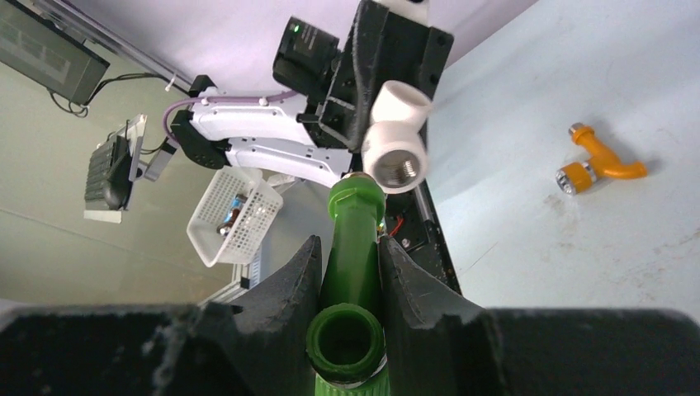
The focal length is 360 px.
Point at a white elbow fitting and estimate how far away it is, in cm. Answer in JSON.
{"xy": [394, 156], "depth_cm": 20.4}
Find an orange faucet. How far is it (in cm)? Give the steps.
Pixel: (577, 176)
Edge pixels: (578, 192), (610, 149)
Span in the image = sqrt((610 - 578)^2 + (192 - 149)^2) = 54 px
Actual span ≈ 6.6 cm
Depth = focal length * actual span / span in the image = 360 * 6.6 / 54 = 44.0 cm
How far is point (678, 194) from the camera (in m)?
0.39
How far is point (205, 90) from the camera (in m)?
0.51
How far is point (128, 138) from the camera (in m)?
0.67
